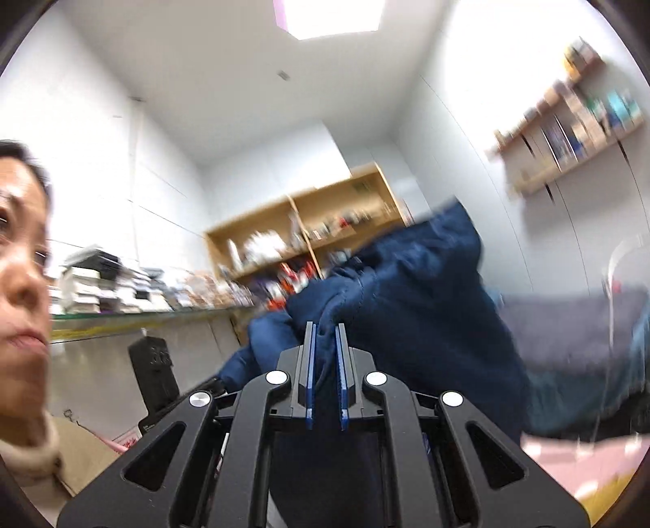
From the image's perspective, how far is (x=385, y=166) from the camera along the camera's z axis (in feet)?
9.606

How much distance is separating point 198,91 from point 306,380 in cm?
199.9

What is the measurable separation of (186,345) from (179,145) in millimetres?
1685

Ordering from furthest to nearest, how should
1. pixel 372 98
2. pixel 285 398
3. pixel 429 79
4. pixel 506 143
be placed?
pixel 372 98, pixel 429 79, pixel 506 143, pixel 285 398

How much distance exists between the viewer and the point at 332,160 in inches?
83.54

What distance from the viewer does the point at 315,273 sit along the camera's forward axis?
1732mm

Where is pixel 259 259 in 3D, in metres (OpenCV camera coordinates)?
(-0.458, -0.020, 1.762)

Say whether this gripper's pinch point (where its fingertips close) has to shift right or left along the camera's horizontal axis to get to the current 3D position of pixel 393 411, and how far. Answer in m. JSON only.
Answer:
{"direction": "right", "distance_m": 0.022}

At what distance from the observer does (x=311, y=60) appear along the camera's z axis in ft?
4.685

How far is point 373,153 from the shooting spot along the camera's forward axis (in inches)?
116.33

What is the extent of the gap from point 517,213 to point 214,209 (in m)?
2.547

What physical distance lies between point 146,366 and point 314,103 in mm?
2321

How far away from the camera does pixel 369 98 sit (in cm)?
207.1

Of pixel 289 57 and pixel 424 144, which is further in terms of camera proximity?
pixel 424 144

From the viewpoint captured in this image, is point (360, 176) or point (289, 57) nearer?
point (289, 57)

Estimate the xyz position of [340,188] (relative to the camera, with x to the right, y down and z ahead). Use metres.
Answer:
(0.141, -0.609, 2.014)

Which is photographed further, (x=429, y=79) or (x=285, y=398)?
(x=429, y=79)

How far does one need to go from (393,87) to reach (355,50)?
0.713 metres

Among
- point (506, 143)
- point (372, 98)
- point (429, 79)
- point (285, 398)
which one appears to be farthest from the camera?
point (372, 98)

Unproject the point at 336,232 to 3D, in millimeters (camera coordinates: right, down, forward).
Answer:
(94, -217, 1800)

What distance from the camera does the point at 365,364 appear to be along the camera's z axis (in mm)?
101

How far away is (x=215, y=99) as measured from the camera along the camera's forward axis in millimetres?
1486

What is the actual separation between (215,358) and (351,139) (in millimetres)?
2670

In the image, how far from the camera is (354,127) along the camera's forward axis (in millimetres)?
2502

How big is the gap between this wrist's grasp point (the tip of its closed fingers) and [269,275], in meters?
1.758

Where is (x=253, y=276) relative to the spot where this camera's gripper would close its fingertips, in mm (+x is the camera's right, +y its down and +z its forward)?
(-524, 73, 1696)

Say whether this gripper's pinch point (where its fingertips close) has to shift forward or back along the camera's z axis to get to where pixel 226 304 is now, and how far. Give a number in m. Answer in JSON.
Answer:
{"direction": "forward", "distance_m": 0.928}
